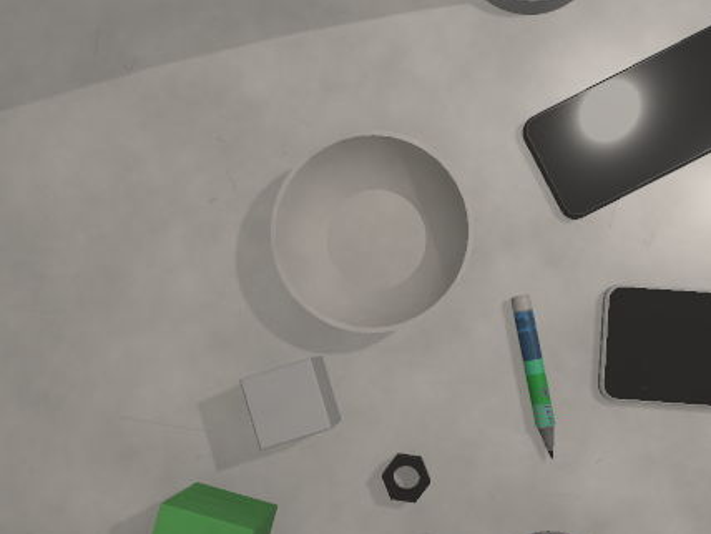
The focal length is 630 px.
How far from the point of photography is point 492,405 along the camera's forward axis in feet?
1.252

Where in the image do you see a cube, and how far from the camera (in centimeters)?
[291, 401], 35.5 centimeters

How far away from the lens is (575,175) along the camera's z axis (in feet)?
1.260

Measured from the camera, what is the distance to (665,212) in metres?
0.383

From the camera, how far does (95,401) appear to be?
41.2 centimetres

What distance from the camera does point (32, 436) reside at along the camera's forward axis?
41.5 centimetres

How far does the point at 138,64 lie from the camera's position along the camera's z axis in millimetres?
435

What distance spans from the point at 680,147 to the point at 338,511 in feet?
1.010

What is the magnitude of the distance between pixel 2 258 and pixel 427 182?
0.277 metres

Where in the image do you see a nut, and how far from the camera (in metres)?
(399, 491), 0.370 metres

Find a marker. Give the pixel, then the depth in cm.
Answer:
(534,368), 37.0 cm

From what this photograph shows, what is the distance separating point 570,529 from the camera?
0.367 meters

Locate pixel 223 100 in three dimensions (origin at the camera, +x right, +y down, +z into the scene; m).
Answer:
(-0.083, -0.106, 0.425)

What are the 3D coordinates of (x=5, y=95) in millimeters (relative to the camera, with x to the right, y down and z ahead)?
(-225, -110, 443)

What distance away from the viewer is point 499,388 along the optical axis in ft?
1.254
